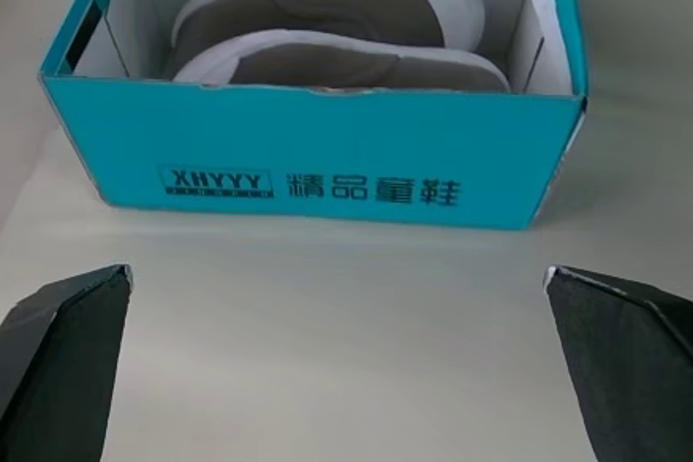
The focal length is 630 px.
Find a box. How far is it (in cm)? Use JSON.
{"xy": [432, 157], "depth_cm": 24.1}
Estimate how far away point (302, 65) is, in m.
0.259
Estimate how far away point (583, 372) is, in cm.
9.3
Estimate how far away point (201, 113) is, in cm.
23.6
